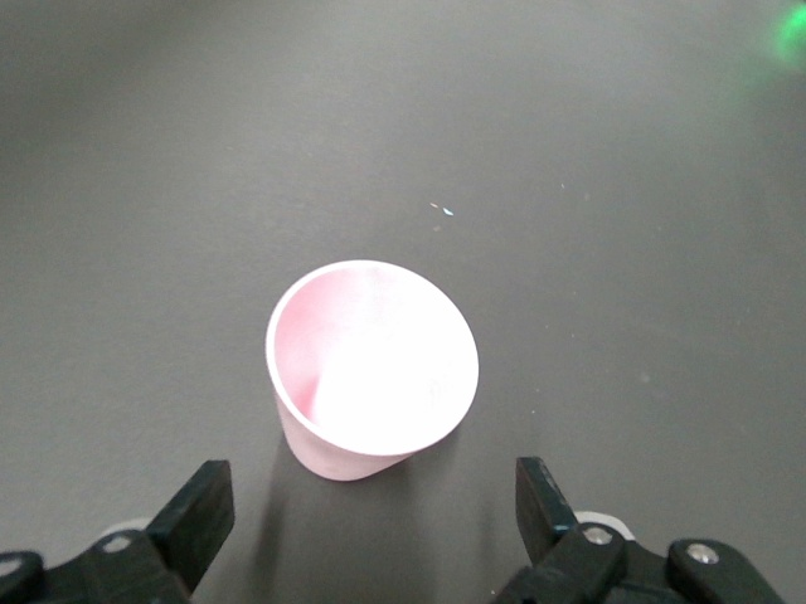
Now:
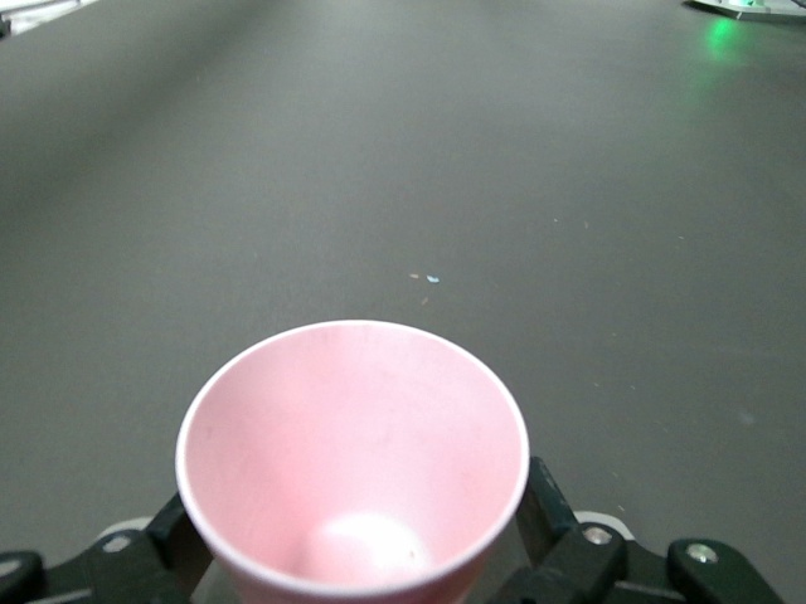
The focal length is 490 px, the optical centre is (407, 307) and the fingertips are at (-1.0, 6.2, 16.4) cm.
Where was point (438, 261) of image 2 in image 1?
[457, 197]
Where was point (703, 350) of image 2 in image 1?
[635, 321]
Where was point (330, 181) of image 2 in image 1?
[382, 98]
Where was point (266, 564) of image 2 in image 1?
[294, 402]
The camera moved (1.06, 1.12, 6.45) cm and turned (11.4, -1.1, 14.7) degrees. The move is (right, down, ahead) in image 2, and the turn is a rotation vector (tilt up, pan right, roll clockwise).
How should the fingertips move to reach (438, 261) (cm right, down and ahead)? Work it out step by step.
Match in image 1: (457, 197)
Lens distortion: small
With the camera's turn undone = (457, 197) rotated by (-11.4, 1.1, -14.7) degrees = (448, 285)
Shift in y = 285 − 261 = 24 px
Pixels from centre = 285 − 307 = -22 px
Depth = (focal length × move down − pixels from centre × move ahead) / shift = (490 × 1.12 − (-22) × 6.45) / 24 = (548.8 − (-141.9)) / 24 = 690.7 / 24 = 28.8 cm
Right of the camera = (x − centre x) × depth / focal length = (438 − 407) × 28.8 / 490 = 1.8 cm
Down from the camera = (y − centre y) × depth / focal length = (261 − 307) × 28.8 / 490 = -2.7 cm
From the fingertips = (right, down, depth) − fingertips = (1.8, -2.7, 28.8) − (-1.0, 6.2, 16.4) = (2.8, -8.9, 12.4) cm
Between the fingers? no
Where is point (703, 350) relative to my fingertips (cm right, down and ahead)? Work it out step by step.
Match in image 1: (635, 321)
Lens distortion: small
With the camera's turn undone = (635, 321) rotated by (-11.4, 1.1, -14.7) degrees = (658, 358)
Shift in x = 658 − 703 = -45 px
Pixels from centre = 658 − 407 = 251 px
Depth = (focal length × move right − pixels from centre × move ahead) / shift = (490 × 1.06 − 251 × 6.45) / (-45) = (519.4 − 1618.95) / (-45) = -1099.55 / (-45) = 24.4 cm
Right of the camera ≈ 14.9 cm
Down from the camera ≈ 2.2 cm
From the fingertips = (right, down, depth) − fingertips = (14.9, 2.2, 24.4) − (-1.0, 6.2, 16.4) = (15.9, -4.0, 8.0) cm
Between the fingers? no
